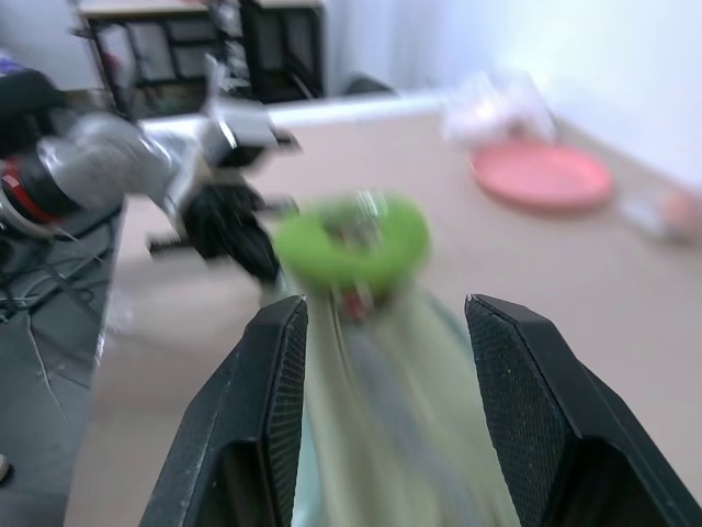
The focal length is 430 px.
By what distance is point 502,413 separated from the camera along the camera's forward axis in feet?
0.259

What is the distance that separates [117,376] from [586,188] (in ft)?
1.984

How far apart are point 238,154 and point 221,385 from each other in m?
0.253

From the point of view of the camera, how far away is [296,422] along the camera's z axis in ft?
0.259

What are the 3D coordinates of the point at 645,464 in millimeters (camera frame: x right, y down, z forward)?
(39, 26, 55)

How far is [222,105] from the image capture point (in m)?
0.296

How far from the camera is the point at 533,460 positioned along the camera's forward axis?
6.7cm

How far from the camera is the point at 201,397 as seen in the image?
67 mm

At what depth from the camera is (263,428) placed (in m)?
0.060

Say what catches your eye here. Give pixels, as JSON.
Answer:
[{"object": "keychain", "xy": [353, 242]}]

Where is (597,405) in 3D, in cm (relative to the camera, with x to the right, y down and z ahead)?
(3.6, 2.0, 6.1)

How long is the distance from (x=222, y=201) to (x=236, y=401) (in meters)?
0.251

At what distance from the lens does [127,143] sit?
324 millimetres

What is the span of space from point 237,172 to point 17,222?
6.90 inches

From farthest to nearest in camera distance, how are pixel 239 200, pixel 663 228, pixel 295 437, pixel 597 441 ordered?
pixel 663 228
pixel 239 200
pixel 295 437
pixel 597 441

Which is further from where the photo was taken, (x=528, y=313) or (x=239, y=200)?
(x=239, y=200)

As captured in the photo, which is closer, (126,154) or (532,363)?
(532,363)

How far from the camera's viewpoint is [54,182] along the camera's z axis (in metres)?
0.317
